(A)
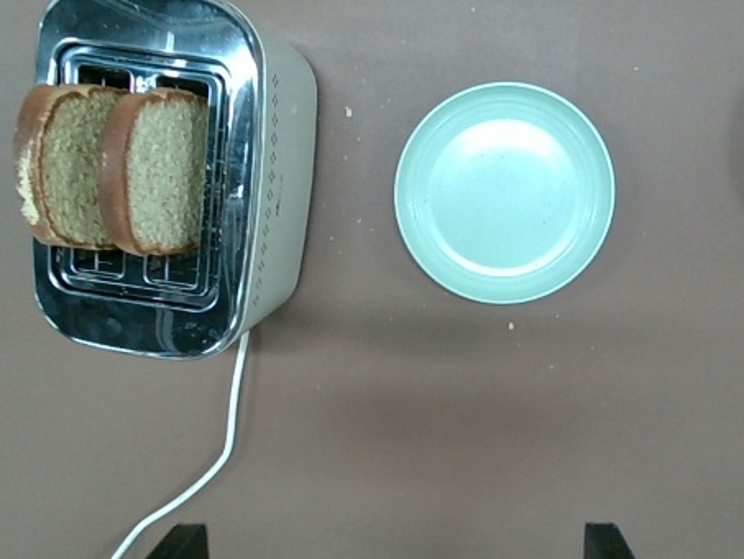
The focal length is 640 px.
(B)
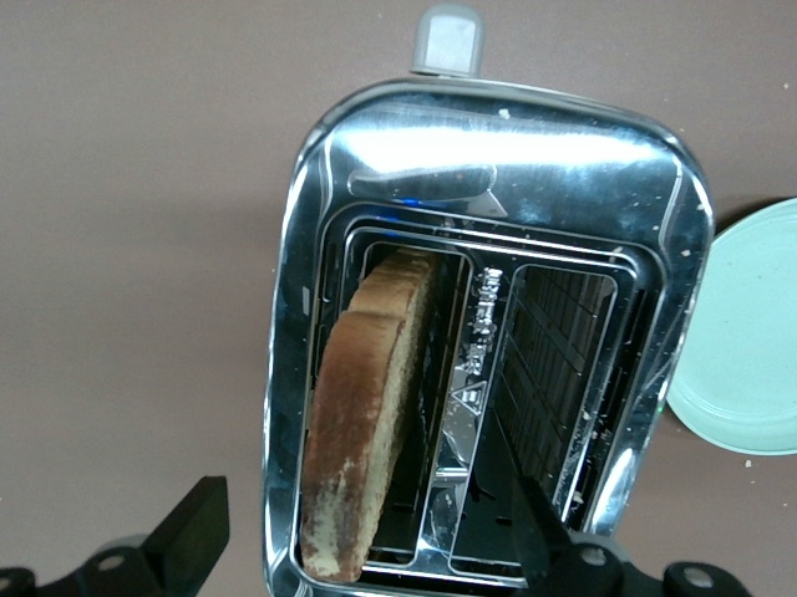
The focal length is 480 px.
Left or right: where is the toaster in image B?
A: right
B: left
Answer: A
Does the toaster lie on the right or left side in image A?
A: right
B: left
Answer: B
